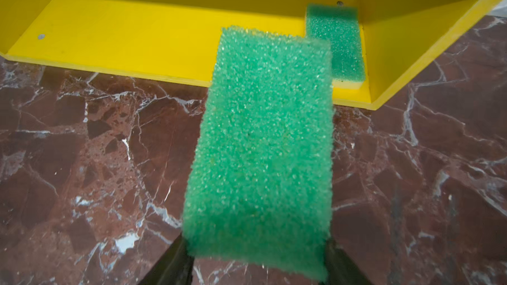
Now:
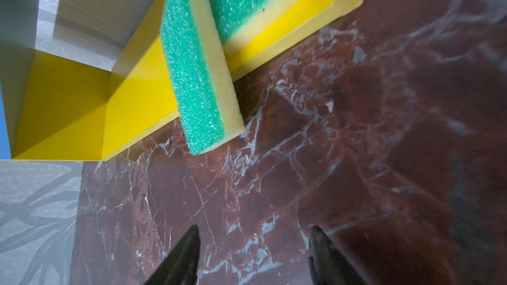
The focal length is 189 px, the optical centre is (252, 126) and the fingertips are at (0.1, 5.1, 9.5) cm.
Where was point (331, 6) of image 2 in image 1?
[367, 103]
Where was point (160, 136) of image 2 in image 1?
[178, 91]
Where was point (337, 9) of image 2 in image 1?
[368, 106]
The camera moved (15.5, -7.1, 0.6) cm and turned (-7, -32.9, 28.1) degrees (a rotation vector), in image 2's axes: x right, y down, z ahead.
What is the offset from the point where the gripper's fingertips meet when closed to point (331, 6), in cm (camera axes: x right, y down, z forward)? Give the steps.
Same point in image 1: (367, 103)
Lens distortion: small
Without the rotation = (367, 103) rotated by (7, 32.9, -28.1) degrees = (580, -99)
Disparity in x = 580 - 331 = 249 px
Pixels from centre = 580 - 252 = 328 px
Depth = (focal length * move right - pixels from centre * move ahead) / disparity = (189 * 15.5 - 328 * 0.6) / 249 = (2929.5 - 196.8) / 249 = 2732.7 / 249 = 11.0 cm
Right of the camera: about 4.6 cm
Down from the camera: about -6.5 cm
From the fingertips = (right, down, depth) - fingertips = (4.6, -6.5, 11.0) - (0.1, 5.1, 9.5) = (4.5, -11.6, 1.5) cm
Between the fingers? no
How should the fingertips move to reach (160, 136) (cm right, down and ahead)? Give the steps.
Same point in image 1: (178, 91)
Lens distortion: small
Without the rotation = (178, 91) rotated by (7, 32.9, -28.1) degrees = (273, 82)
Disparity in x = 273 - 160 = 113 px
Pixels from centre = 273 - 252 = 21 px
Depth = (focal length * move right - pixels from centre * move ahead) / disparity = (189 * 15.5 - 21 * 0.6) / 113 = (2929.5 - 12.6) / 113 = 2916.9 / 113 = 25.8 cm
Right of the camera = (x - centre x) * depth / focal length = (160 - 252) * 25.8 / 189 = -12.6 cm
Down from the camera = (y - centre y) * depth / focal length = (136 - 126) * 25.8 / 189 = 1.4 cm
From the fingertips = (right, down, depth) - fingertips = (-12.6, 1.4, 25.8) - (0.1, 5.1, 9.5) = (-12.7, -3.7, 16.3) cm
Between the fingers? no
